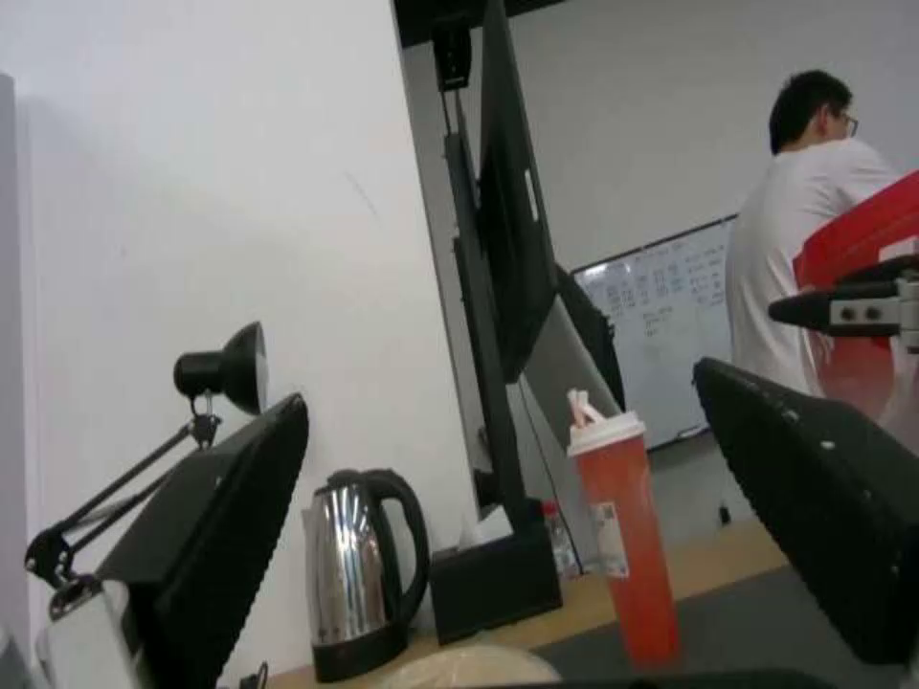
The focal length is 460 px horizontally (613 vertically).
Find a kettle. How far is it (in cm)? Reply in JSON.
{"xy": [362, 613], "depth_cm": 74.7}
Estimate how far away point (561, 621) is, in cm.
68.5
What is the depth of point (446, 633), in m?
0.739
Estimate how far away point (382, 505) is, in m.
0.818
